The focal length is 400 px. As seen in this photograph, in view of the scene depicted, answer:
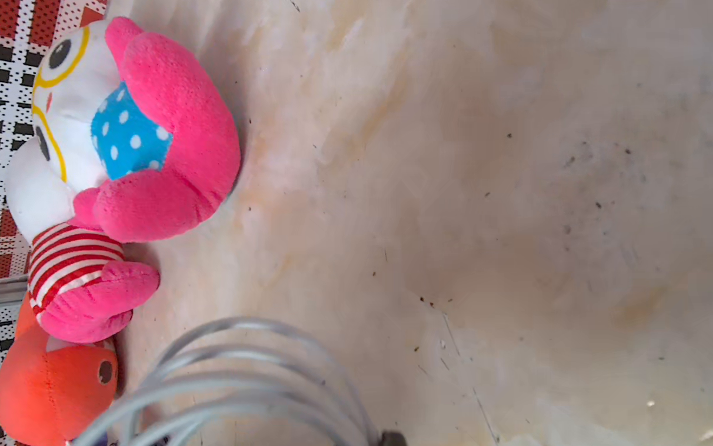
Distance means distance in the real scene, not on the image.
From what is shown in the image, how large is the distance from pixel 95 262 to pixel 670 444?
404 millimetres

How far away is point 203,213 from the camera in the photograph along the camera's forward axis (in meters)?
0.26

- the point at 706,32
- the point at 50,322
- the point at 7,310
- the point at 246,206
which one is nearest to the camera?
the point at 706,32

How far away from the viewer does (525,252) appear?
154mm

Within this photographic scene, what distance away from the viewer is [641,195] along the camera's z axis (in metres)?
0.13

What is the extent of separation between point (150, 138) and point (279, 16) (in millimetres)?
104

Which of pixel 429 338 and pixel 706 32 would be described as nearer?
pixel 706 32

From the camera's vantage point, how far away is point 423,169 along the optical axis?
0.604ft

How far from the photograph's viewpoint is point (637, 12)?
131 mm

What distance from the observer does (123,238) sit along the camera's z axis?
0.23 m

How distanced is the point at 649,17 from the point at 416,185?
9.9cm

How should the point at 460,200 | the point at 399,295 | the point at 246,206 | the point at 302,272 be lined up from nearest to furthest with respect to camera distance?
the point at 460,200 → the point at 399,295 → the point at 302,272 → the point at 246,206

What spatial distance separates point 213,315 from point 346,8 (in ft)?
0.73

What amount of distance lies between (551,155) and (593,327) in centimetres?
6.1

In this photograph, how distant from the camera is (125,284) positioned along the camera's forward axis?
1.143 ft

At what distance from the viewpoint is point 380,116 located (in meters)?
0.20

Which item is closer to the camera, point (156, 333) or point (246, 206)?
point (246, 206)

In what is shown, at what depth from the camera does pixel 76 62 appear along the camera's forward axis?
28.2 centimetres

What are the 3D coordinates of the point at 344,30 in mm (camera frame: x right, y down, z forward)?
(-6, -95, 215)

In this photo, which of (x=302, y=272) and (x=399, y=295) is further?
(x=302, y=272)

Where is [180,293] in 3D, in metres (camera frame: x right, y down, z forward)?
(-0.151, 0.057, 0.342)

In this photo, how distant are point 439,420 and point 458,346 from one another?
0.04 metres

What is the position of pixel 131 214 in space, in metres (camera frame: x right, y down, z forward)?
(-0.124, -0.004, 0.222)
